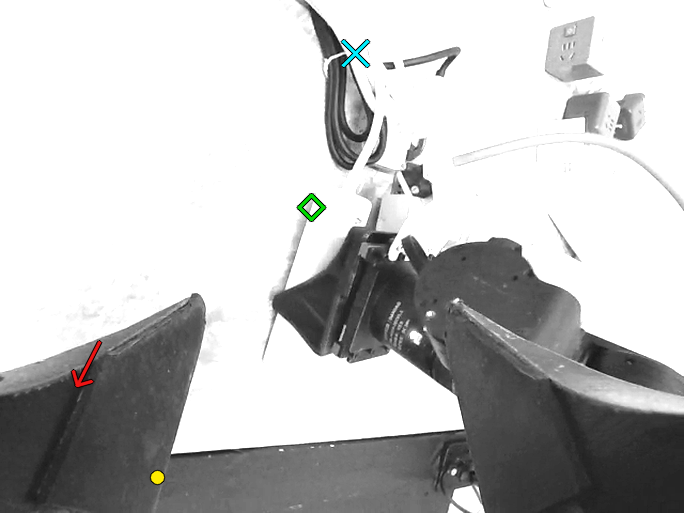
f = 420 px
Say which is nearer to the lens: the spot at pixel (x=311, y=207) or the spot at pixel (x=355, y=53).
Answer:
The spot at pixel (x=355, y=53).
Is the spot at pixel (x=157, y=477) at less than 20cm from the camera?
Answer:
Yep.
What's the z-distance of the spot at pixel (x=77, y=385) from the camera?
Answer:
Approximately 7.8cm.
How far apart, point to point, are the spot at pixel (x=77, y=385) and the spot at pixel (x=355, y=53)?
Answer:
Approximately 32.7cm.
